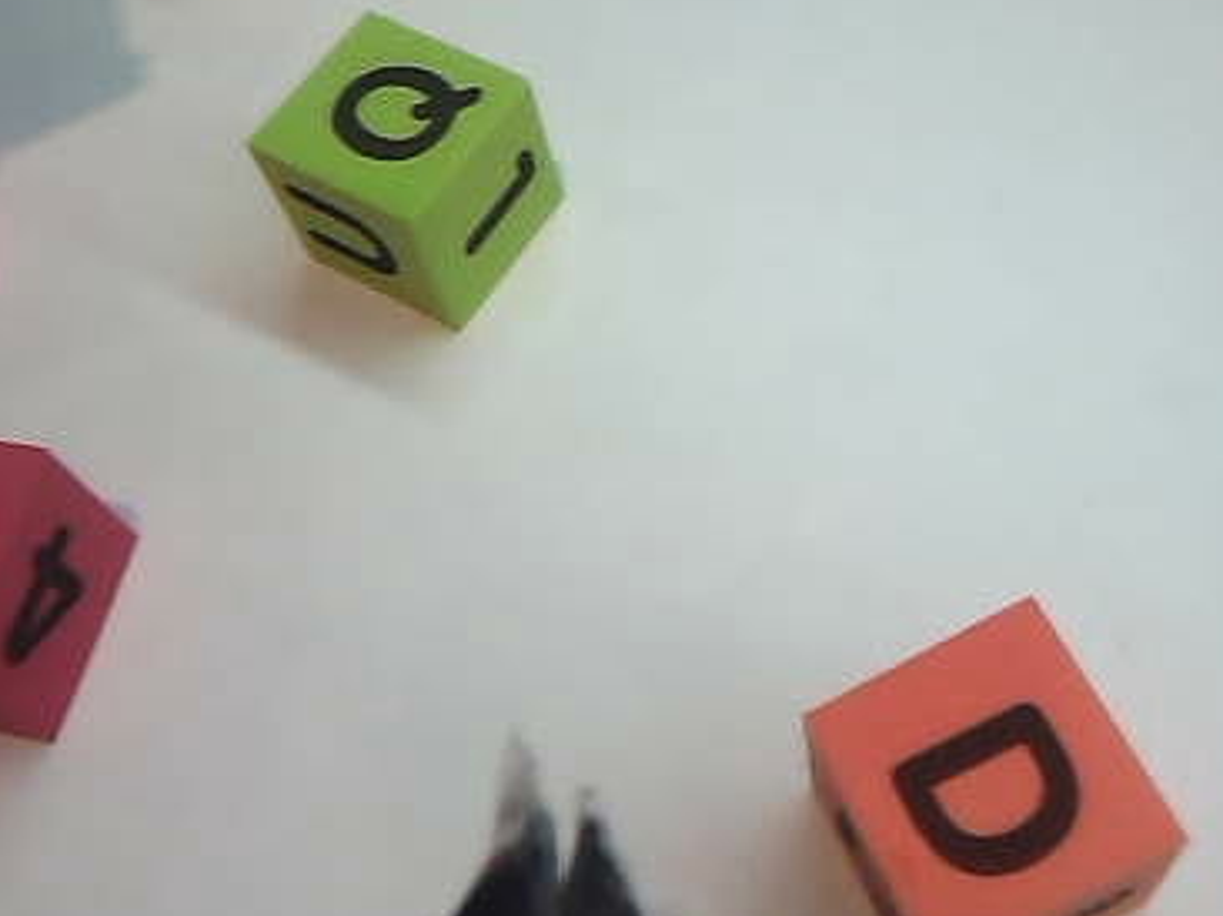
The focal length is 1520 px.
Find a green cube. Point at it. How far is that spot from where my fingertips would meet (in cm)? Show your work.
Where the fingertips would meet: pixel (559, 854), depth ≈ 9.6 cm
Green cube: pixel (409, 168), depth ≈ 36.4 cm
Ahead = object depth - fingertip depth = 36.4 - 9.6 = 26.8 cm
Right of the fingertips ≈ -6.1 cm
Down from the fingertips ≈ -6.0 cm
Total distance = √(ahead² + right² + down²) = √(26.8² + (-6.1)² + (-6.0)²) = 28.1 cm
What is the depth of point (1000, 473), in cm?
36.1
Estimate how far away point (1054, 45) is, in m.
0.431
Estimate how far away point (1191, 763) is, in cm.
32.0
